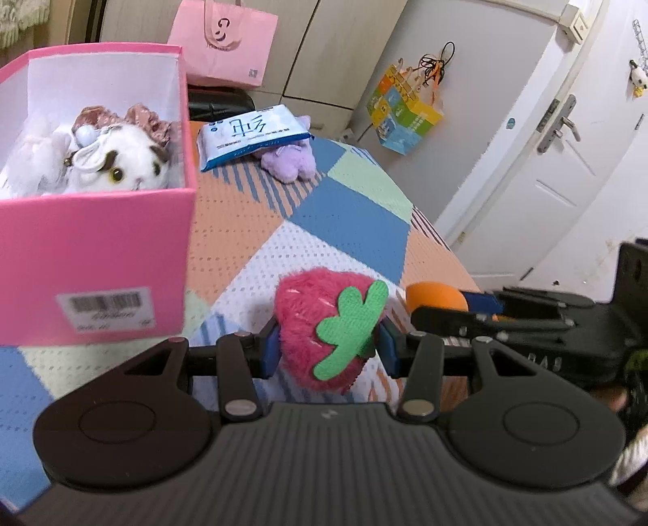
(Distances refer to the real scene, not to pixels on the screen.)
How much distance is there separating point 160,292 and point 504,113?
847 mm

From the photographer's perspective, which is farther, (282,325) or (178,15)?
(178,15)

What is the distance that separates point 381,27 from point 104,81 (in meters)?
1.087

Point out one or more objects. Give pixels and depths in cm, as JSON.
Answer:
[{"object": "white door", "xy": [547, 162], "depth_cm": 76.7}, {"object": "colourful bag", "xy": [403, 113], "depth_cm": 82.8}, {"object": "purple plush", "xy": [290, 162], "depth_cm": 32.2}, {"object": "ball", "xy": [435, 295], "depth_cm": 19.9}, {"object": "fuzzy pink strawberry plush", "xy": [324, 319], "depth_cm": 12.6}, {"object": "blue-and-white wipes packet", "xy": [250, 133], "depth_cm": 30.9}]

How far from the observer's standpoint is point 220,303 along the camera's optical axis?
0.197 meters

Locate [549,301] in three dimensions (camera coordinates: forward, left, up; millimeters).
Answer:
(185, -172, -40)

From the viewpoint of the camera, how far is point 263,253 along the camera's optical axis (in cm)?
24.7

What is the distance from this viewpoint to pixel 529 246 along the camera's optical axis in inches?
45.43

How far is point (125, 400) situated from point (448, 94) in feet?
3.305

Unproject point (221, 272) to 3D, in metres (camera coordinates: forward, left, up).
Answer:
(0.216, 0.079, -0.017)

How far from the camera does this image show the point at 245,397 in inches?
2.52

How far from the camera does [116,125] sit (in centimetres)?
17.1

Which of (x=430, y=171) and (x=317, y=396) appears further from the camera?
(x=430, y=171)

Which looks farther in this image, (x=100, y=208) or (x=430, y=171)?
(x=430, y=171)

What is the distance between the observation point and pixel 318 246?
0.278 m

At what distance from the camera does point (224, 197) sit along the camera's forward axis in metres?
0.276

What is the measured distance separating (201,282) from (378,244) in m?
0.185

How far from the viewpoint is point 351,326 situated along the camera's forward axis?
0.430 feet
